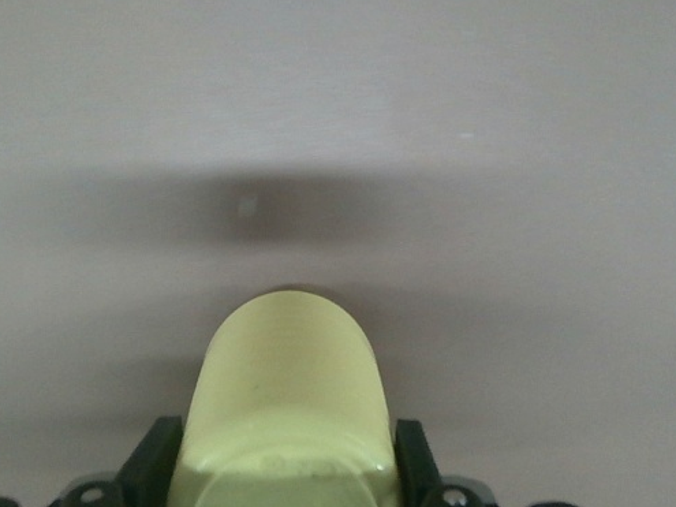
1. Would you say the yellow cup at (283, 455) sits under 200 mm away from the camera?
yes
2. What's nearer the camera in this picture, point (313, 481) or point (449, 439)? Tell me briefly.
Point (313, 481).
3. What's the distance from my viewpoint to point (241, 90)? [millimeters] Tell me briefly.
It's 202 mm away.
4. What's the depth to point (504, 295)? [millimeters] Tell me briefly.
Point (504, 295) sits about 223 mm away.
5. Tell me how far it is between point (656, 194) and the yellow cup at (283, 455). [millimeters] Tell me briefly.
About 192 mm.
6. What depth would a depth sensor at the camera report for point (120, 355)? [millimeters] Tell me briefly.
The camera is 214 mm from point (120, 355).
